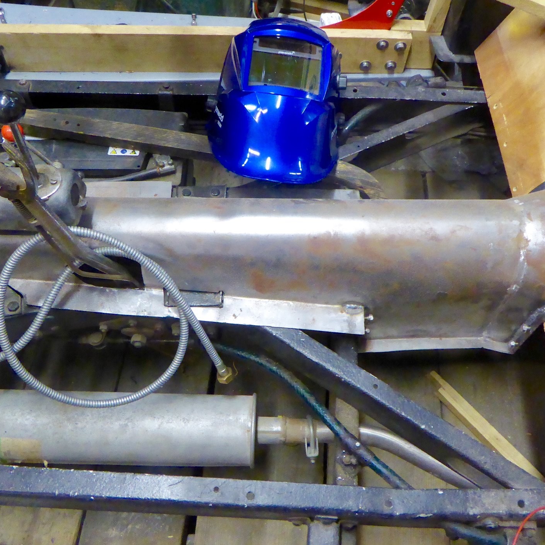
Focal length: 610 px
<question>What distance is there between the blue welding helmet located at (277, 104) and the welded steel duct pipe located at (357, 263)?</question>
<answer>35.8 cm</answer>
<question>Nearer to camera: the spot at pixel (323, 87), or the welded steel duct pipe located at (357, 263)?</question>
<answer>the welded steel duct pipe located at (357, 263)</answer>
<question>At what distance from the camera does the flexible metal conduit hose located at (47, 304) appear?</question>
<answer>101.7 cm</answer>
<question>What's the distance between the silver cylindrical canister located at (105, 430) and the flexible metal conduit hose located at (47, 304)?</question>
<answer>25.3 cm</answer>
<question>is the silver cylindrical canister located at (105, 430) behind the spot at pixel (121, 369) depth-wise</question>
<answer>no</answer>
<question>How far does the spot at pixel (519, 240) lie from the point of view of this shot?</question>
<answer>106.1 cm</answer>
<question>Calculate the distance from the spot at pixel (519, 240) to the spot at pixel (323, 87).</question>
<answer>49.1 cm</answer>
